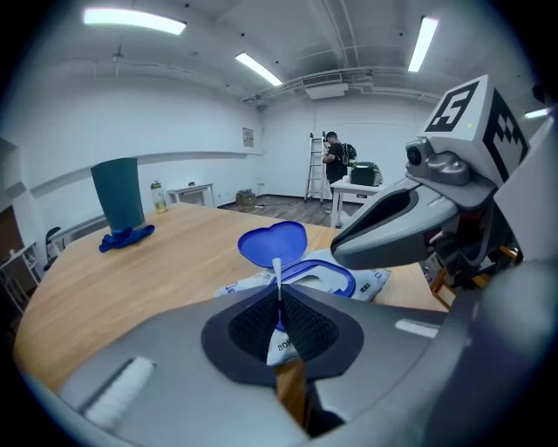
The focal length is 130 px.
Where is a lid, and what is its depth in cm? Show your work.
Location: (283, 241)
Edge pixels: (242, 254), (306, 237)
Span in the image = sqrt((306 - 242)**2 + (254 - 237)**2) = 66 px
Physical span ~ 9.8 cm
Depth = focal length * physical span / span in the image = 130 * 9.8 / 66 = 19.3 cm
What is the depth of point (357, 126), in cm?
252.4
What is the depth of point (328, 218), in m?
2.40
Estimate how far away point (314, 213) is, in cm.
272.2
